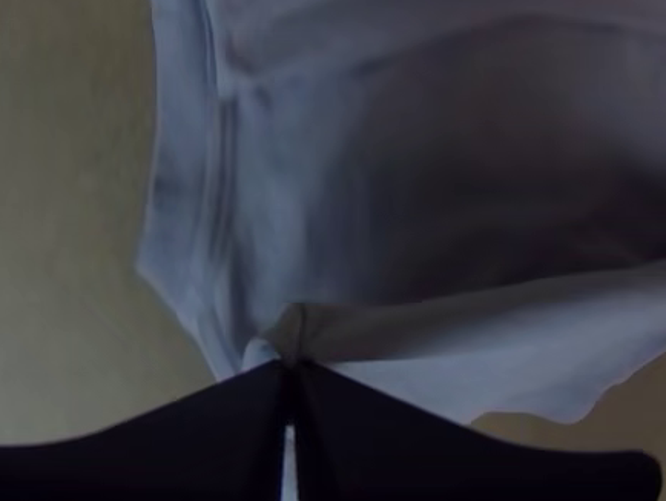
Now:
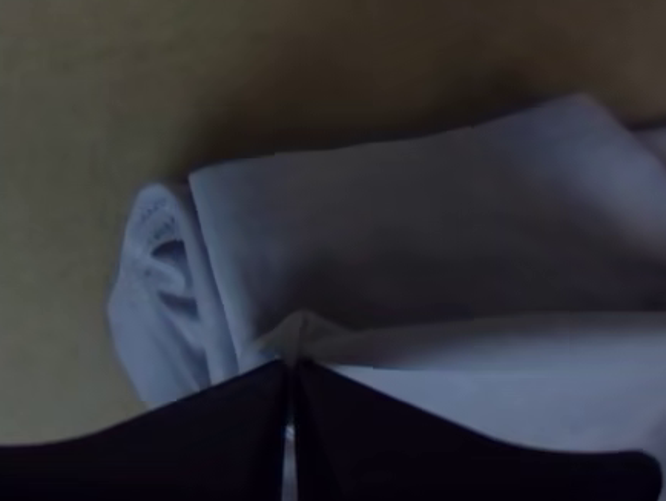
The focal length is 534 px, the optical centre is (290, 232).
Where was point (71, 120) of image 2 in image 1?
out of view
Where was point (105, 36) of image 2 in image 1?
out of view
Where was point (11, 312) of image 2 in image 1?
out of view
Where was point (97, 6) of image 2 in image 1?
out of view
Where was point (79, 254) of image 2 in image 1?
out of view
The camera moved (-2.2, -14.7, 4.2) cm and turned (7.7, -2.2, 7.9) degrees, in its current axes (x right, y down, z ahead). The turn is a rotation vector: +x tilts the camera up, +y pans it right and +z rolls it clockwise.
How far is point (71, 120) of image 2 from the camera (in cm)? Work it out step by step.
Match in image 1: out of view, so can't triangulate
Estimated depth ~ 18.4 cm
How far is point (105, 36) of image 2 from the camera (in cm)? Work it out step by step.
Match in image 1: out of view, so can't triangulate
Estimated depth ~ 19.0 cm
